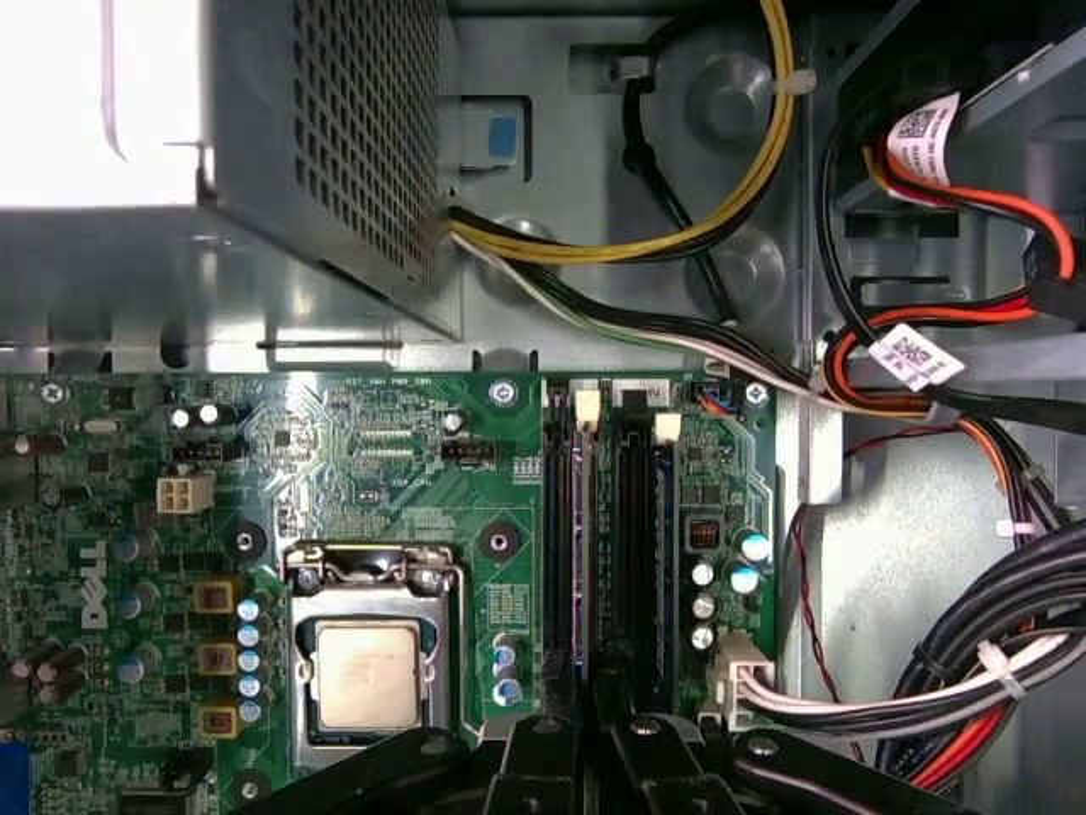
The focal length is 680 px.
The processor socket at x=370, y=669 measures 30mm across.
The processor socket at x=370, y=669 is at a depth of 192mm.
